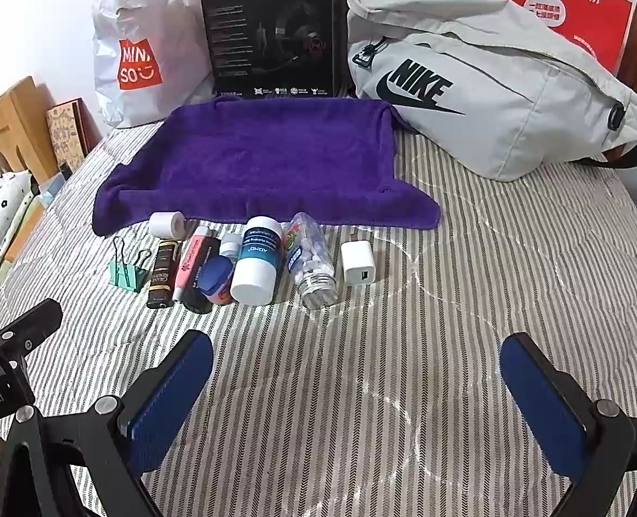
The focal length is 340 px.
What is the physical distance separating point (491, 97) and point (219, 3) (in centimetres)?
41.6

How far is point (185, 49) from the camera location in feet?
1.43

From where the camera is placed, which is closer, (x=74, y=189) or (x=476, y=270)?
(x=476, y=270)

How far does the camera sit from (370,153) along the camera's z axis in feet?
1.31

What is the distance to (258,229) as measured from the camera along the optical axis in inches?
11.66

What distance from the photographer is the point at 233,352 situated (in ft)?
0.85

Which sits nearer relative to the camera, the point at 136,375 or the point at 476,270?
the point at 136,375

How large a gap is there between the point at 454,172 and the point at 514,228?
0.353ft

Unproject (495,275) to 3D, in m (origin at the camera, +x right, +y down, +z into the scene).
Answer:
(0.164, 0.018, 0.284)

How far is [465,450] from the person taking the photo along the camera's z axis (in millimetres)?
196

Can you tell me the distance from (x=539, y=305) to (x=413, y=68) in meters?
0.32

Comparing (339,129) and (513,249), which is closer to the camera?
(513,249)

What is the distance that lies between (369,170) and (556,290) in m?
0.24

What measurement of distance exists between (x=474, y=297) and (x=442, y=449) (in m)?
0.14

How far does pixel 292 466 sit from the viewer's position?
20.3cm

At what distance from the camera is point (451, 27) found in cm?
32.8

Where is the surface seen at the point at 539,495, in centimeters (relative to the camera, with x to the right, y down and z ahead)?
(15.2, 17.9, 16.1)

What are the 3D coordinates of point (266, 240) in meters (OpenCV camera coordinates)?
(-0.045, -0.015, 0.291)

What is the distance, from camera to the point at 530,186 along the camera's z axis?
359mm

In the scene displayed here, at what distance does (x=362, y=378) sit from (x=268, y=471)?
0.324ft

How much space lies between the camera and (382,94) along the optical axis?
1.386 feet
